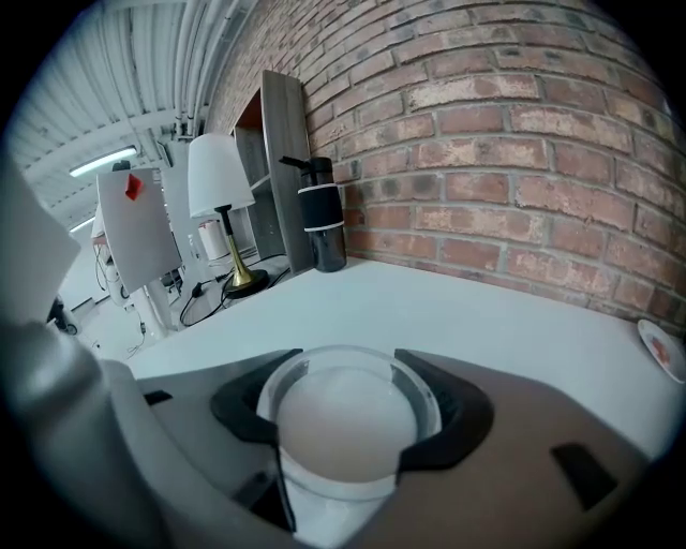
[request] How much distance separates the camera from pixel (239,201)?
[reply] 29.4 cm
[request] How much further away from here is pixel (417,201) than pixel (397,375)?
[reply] 20.5 cm
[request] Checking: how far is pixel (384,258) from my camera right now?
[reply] 39.0 cm
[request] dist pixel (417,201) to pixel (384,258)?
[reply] 15.5 cm
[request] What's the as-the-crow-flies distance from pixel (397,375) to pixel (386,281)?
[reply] 23.6 cm
